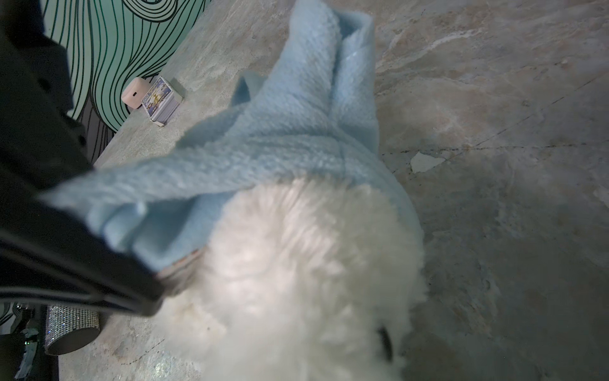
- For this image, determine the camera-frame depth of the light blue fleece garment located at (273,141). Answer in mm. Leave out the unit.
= 59
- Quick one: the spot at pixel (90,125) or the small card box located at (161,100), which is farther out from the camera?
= spot at pixel (90,125)
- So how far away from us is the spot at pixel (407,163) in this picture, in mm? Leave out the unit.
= 156
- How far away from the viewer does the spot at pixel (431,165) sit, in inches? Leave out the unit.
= 5.9
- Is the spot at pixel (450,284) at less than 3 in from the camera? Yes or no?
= No
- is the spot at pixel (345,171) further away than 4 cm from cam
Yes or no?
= Yes
